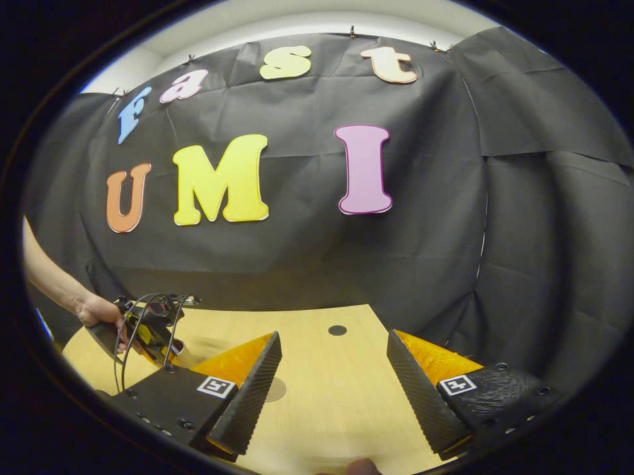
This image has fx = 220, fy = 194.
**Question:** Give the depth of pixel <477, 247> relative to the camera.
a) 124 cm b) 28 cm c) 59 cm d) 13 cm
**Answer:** c

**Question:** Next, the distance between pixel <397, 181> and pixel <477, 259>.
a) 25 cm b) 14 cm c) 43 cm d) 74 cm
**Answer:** c

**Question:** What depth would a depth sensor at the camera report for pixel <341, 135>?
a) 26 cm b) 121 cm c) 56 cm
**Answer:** c

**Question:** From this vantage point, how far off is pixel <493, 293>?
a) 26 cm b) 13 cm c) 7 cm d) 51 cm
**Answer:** d

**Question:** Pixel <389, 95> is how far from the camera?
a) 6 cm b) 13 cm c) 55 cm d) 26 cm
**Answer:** c

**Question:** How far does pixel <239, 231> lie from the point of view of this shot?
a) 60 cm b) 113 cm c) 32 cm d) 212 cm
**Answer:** a

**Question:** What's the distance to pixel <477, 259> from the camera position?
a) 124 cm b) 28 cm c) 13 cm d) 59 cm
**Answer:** d

